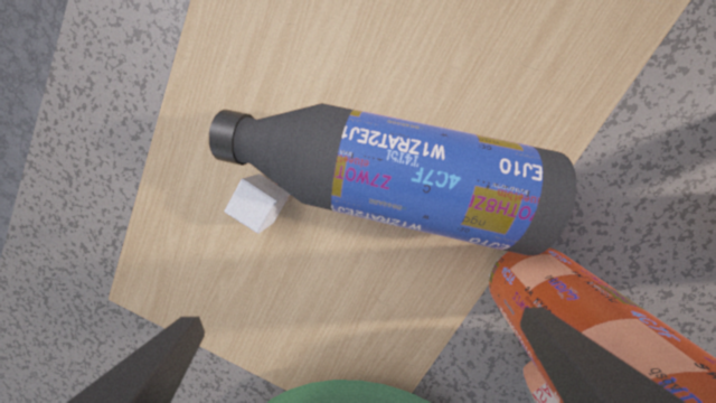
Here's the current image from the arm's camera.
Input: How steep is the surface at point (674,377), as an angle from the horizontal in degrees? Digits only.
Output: 90
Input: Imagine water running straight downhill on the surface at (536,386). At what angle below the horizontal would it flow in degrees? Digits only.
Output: 86
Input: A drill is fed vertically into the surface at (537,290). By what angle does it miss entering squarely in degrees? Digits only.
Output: 90
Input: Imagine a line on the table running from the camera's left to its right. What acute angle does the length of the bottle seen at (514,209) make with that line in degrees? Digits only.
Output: 12
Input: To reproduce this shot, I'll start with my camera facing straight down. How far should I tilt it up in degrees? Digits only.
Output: 15
